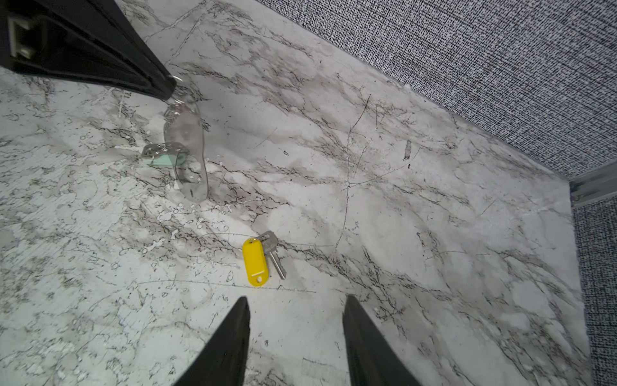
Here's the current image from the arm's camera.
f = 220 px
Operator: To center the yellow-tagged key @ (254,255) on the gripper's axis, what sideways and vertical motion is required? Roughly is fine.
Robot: The gripper should go 2 inches left and 3 inches down.
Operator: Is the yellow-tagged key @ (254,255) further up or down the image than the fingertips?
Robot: In the image, the yellow-tagged key @ (254,255) appears further up.
